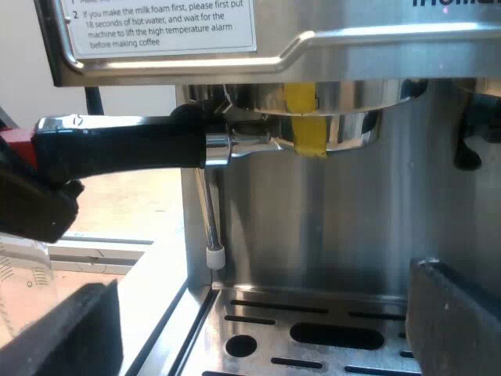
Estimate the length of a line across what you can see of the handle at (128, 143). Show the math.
True size ≈ 7.3 cm
Endpoints: (36, 153), (204, 135)
Size in pixels = √((204 - 36)² + (153 - 135)²) = 169 px
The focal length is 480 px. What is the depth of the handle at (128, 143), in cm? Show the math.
Depth = focal length × true size / size in pixels = 480 × 7.3 / 169 = 20.7 cm
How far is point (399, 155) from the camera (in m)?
0.289
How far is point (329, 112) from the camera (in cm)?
19.0
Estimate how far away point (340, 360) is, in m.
0.275
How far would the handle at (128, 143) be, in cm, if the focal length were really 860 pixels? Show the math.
Depth = focal length × true size / size in pixels = 860 × 7.3 / 169 = 37.1 cm
